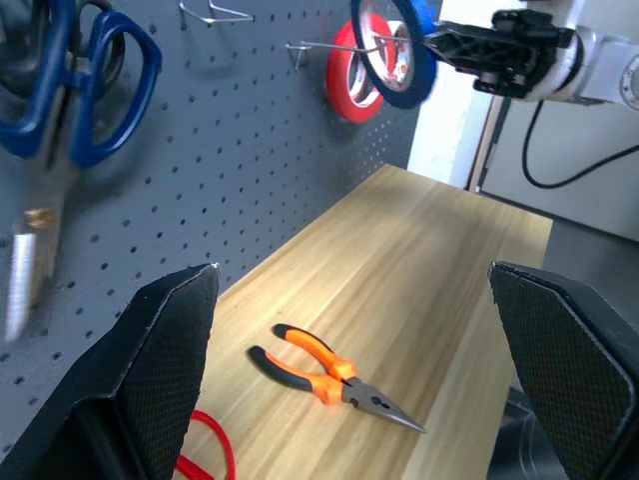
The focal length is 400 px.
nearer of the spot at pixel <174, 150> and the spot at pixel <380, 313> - the spot at pixel <174, 150>
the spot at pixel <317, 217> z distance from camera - 55 cm
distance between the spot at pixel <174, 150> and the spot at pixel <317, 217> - 28 cm
